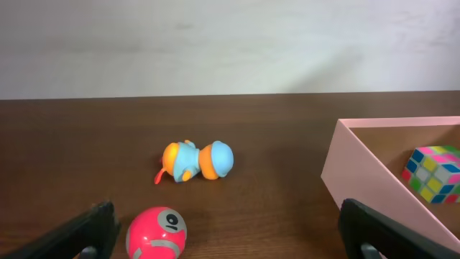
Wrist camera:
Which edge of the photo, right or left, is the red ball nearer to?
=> left
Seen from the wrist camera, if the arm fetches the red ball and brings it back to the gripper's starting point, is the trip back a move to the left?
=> no
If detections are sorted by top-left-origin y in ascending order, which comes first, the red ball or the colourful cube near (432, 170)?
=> the colourful cube
